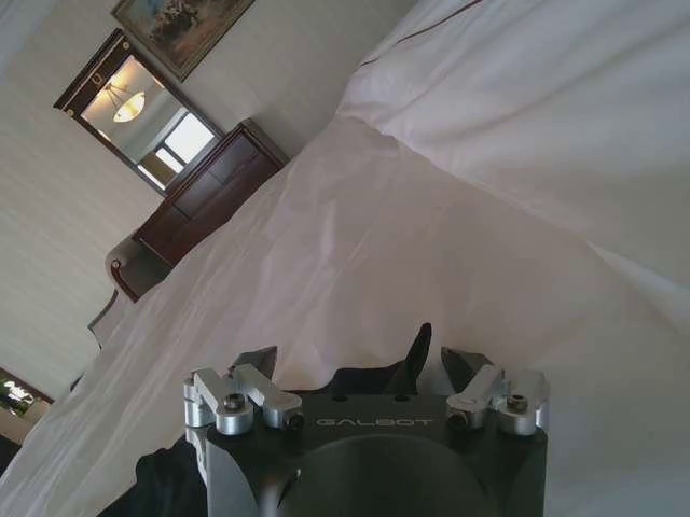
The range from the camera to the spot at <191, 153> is 128.5 in.
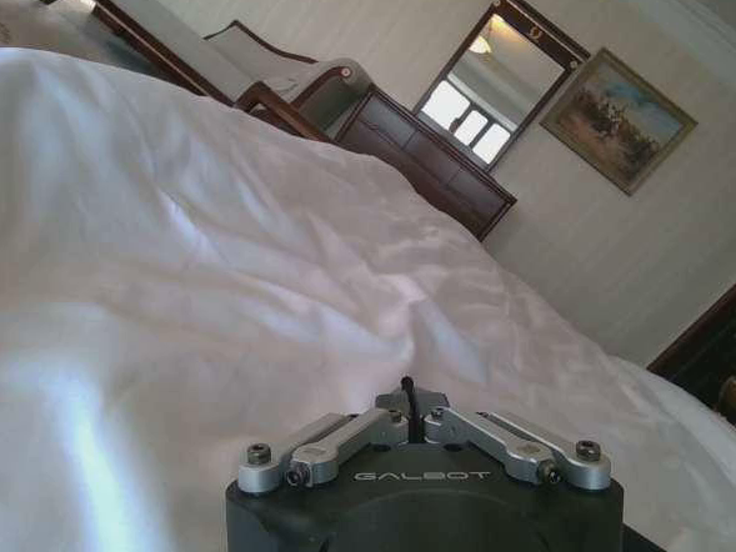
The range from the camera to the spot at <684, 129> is 125.7 in.
